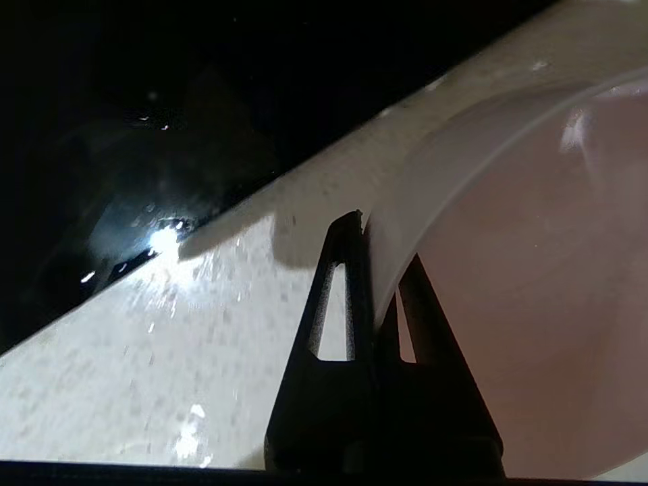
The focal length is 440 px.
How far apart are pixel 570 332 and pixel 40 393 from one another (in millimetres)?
236

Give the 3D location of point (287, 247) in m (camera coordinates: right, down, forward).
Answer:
(-0.017, 0.002, 0.199)

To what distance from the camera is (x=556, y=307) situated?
176mm

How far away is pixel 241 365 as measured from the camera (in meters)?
0.21

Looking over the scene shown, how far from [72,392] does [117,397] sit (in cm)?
2.1

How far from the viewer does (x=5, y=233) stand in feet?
0.65

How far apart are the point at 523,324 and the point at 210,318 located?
13.5 cm

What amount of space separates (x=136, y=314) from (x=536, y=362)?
0.17m

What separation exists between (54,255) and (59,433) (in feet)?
0.28

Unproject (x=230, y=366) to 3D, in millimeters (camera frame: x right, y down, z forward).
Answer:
(-44, 59, 207)

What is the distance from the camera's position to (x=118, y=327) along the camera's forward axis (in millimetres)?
199

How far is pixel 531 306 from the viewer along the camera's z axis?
17.6 cm

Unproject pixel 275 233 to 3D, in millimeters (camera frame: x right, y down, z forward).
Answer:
(-23, -4, 202)

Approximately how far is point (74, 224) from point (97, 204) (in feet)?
0.05

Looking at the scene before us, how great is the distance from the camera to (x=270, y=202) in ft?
0.66

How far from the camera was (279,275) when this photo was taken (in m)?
0.19

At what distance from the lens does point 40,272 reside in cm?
20.0

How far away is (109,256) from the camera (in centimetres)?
20.0
